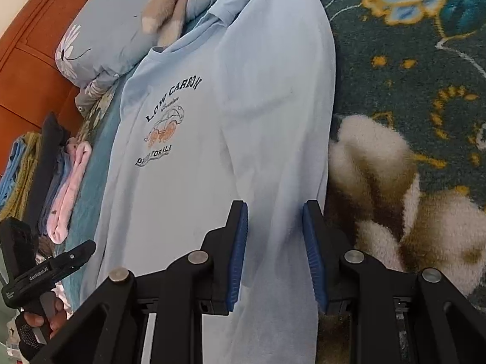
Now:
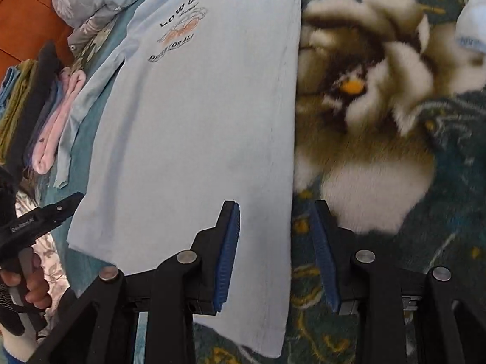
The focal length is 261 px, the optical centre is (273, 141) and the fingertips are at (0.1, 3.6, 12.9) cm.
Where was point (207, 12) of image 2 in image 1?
[184, 115]
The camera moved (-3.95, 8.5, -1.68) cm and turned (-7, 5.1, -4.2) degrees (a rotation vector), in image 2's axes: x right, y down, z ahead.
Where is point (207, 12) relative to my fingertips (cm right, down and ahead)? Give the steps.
Same point in image 1: (184, 115)
Lens distortion: too large to triangulate
Estimated depth ≈ 27.2 cm
Right of the camera ≈ -7.7 cm
Down from the camera ≈ -15.1 cm
From the fingertips = (right, down, depth) − fingertips = (-7.7, -15.1, 27.2) − (0.1, 3.6, 12.9) = (-7.8, -18.7, 14.3) cm
Is that point where the fingertips would close? no
